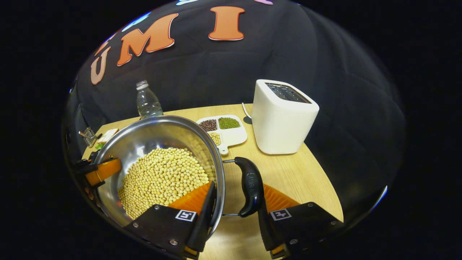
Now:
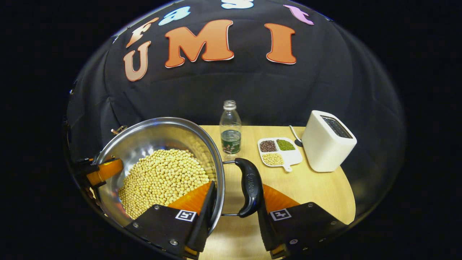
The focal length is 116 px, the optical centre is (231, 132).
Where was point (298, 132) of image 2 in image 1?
[250, 108]
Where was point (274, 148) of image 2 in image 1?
[214, 128]
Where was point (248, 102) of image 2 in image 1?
[193, 84]
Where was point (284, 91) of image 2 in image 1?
[231, 68]
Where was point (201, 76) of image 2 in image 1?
[146, 67]
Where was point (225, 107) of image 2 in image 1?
[140, 89]
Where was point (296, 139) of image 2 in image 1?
[245, 116]
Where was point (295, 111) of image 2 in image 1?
[249, 88]
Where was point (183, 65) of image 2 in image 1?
[130, 61]
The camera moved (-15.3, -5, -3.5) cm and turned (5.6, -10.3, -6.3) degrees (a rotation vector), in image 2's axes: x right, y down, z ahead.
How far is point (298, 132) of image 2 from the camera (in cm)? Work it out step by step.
Same point in image 1: (250, 108)
Lens distortion: too large to triangulate
Depth ≈ 54.0 cm
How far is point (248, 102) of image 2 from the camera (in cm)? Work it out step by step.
Same point in image 1: (193, 84)
Lens distortion: too large to triangulate
Depth ≈ 59.0 cm
